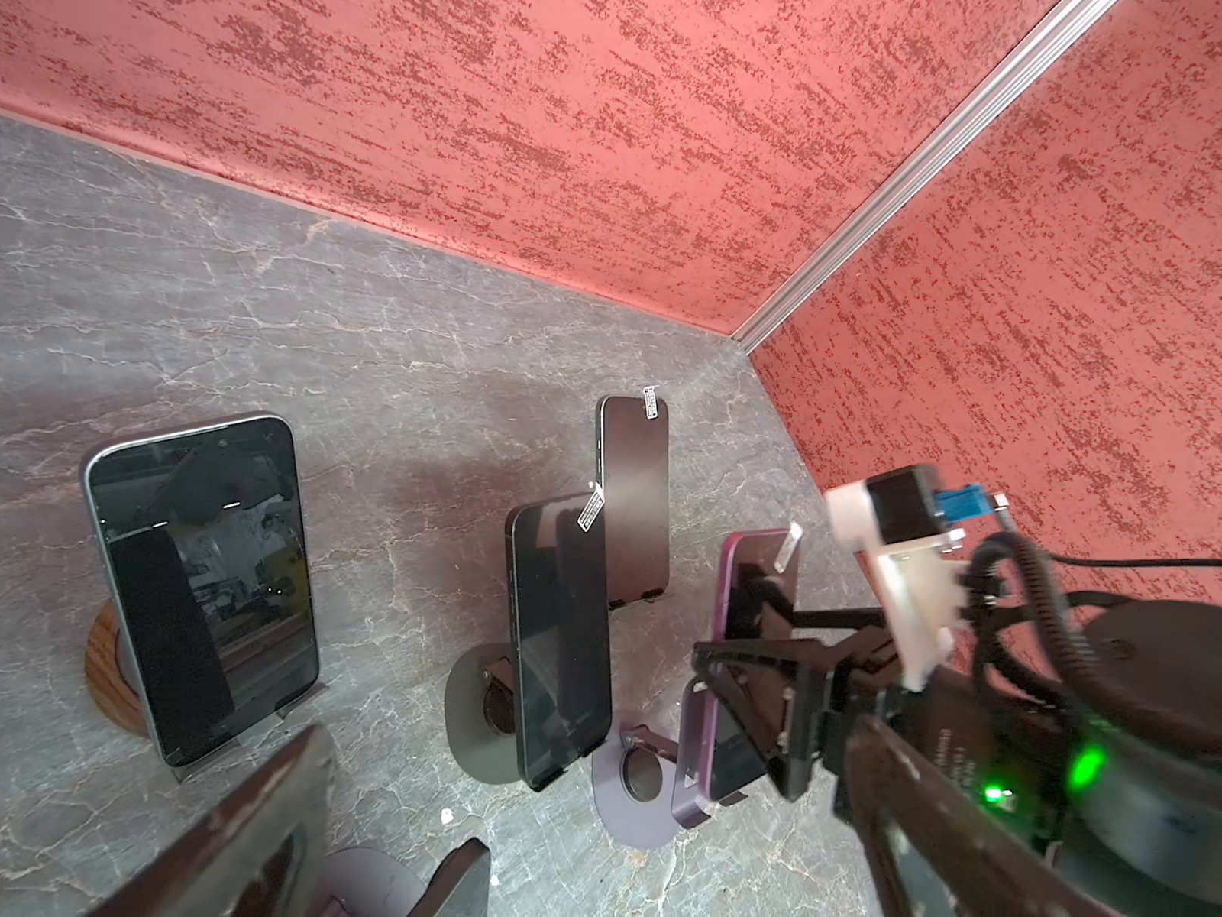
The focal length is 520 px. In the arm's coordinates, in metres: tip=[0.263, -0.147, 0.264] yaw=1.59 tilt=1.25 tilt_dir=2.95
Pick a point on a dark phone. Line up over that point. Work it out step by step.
Dark phone: at (196, 491)
Going straight down, the gripper lands at: (306, 878)
Offset right in the picture: about -0.099 m
Offset up in the picture: about 0.104 m
Picture right, in the arm's axes = (cos(yaw), sin(yaw)) = (cos(1.59), sin(1.59)) = (-0.019, 1.000)
Picture up, in the arm's axes = (-sin(yaw), cos(yaw)) = (-1.000, -0.019)
Move = offset right * picture right + offset up * picture up = -0.099 * (-0.019, 1.000) + 0.104 * (-1.000, -0.019) = (-0.102, -0.101) m
Goal = tip + move = (0.263, -0.147) + (-0.102, -0.101) = (0.161, -0.248) m
Length of the move = sqrt((-0.102)^2 + (-0.101)^2) = 0.144 m
Already lined up (within 0.02 m)? 0.144 >= 0.02, so no
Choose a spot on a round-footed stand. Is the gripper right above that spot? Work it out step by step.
Round-footed stand: at (634, 778)
Going straight down, the gripper lands at: (306, 878)
Offset right in the picture: about 0.202 m
Offset up in the picture: about 0.060 m
Picture right, in the arm's axes = (cos(yaw), sin(yaw)) = (cos(1.59), sin(1.59)) = (-0.019, 1.000)
Picture up, in the arm's axes = (-sin(yaw), cos(yaw)) = (-1.000, -0.019)
Move = offset right * picture right + offset up * picture up = 0.202 * (-0.019, 1.000) + 0.060 * (-1.000, -0.019) = (-0.064, 0.201) m
Goal = tip + move = (0.263, -0.147) + (-0.064, 0.201) = (0.199, 0.054) m
Length of the move = sqrt((-0.064)^2 + 0.201^2) = 0.211 m
Lined up (within 0.02 m)? 0.211 >= 0.02, so no
